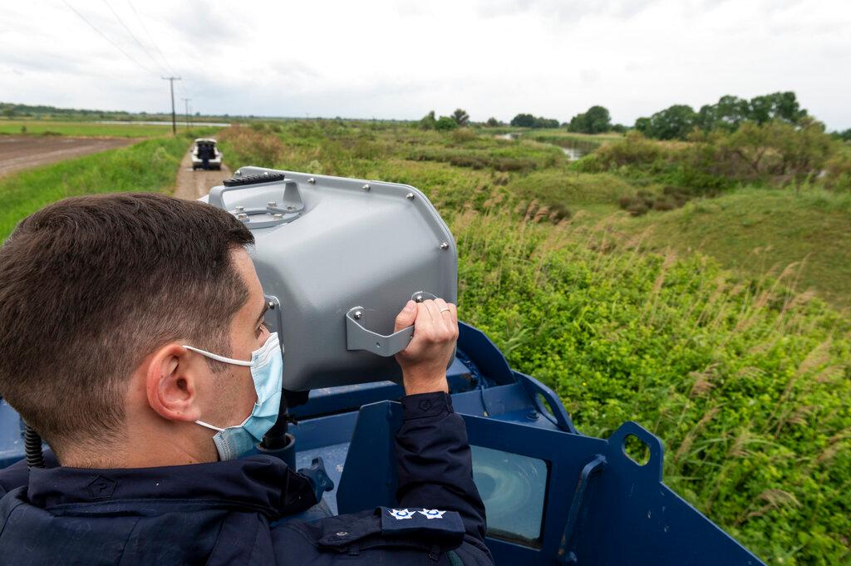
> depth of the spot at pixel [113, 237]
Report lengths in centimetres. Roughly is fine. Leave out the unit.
56
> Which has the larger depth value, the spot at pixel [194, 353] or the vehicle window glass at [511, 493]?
vehicle window glass at [511, 493]
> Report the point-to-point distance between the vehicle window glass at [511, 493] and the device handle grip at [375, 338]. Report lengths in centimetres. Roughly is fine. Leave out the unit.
44
